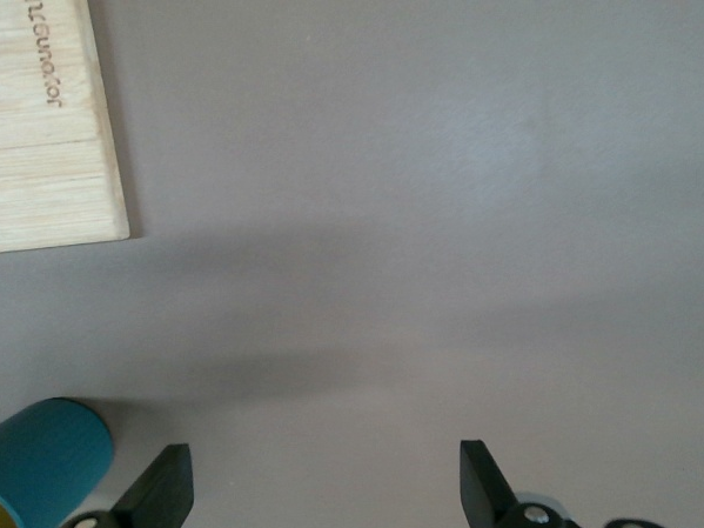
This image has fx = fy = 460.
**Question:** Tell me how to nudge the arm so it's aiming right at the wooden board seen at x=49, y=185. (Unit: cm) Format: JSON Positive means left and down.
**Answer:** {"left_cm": 18.3, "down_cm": -10.8}

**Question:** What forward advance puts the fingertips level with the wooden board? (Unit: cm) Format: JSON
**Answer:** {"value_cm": 13.8}

